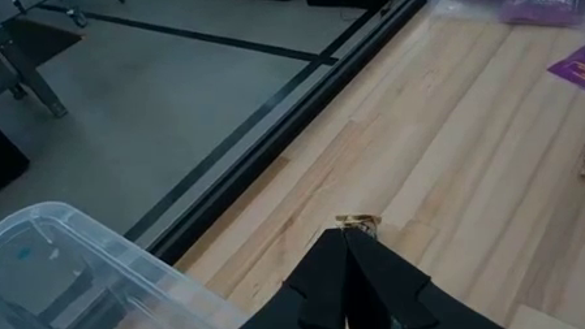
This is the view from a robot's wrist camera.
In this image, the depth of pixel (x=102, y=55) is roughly 2.93 metres.
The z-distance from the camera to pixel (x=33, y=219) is 0.23 metres.
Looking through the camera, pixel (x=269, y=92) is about 2.09 metres away.
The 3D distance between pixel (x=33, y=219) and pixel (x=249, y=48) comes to 2.35 metres.
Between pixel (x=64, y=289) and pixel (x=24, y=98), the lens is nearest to pixel (x=64, y=289).
